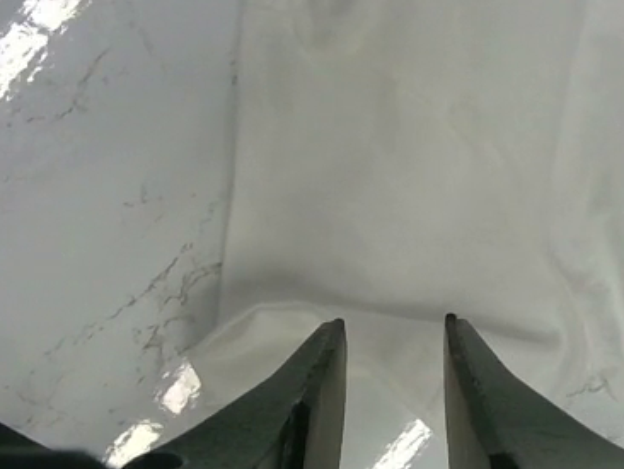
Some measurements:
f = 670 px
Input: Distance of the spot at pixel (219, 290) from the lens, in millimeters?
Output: 264
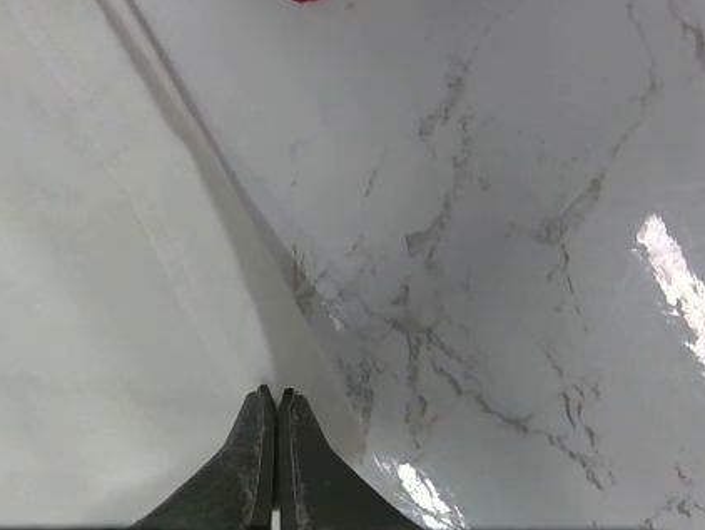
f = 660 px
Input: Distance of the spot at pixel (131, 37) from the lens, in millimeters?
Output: 155
